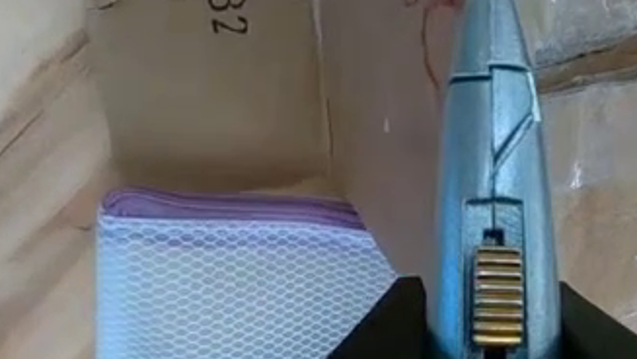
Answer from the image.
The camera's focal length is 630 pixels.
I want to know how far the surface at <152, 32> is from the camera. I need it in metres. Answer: It's roughly 0.224 m from the lens.
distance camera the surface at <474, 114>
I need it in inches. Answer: About 3.3 in from the camera.
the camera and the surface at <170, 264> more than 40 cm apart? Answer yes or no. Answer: No.
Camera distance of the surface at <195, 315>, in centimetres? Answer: Estimated at 23.9 cm.
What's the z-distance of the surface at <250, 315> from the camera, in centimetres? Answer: Around 24.0 cm.
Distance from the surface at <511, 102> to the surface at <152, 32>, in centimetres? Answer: roughly 16.5 cm
